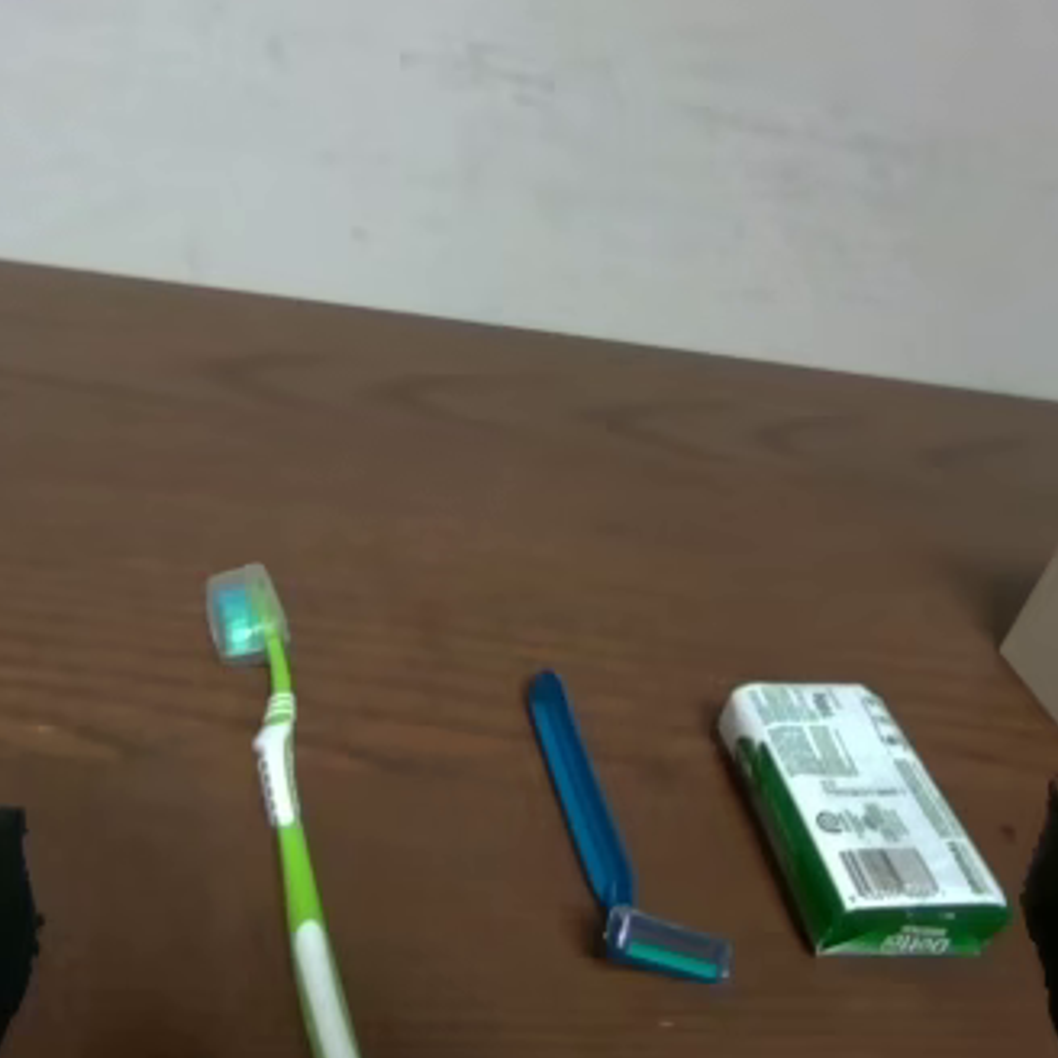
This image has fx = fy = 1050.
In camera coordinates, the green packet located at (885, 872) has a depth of 0.289 meters.
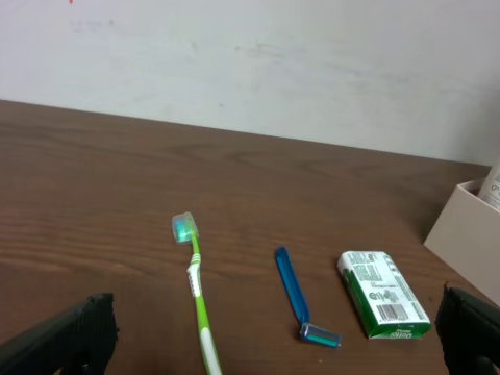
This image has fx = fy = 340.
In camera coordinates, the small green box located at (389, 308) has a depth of 0.292 meters.
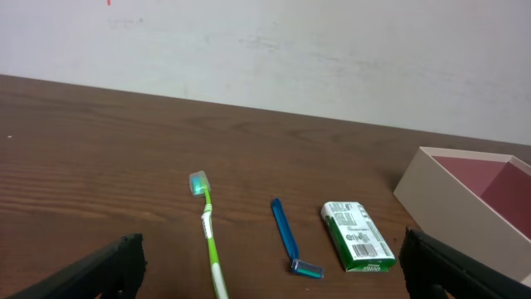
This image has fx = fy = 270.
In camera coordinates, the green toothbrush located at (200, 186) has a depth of 0.345 meters.
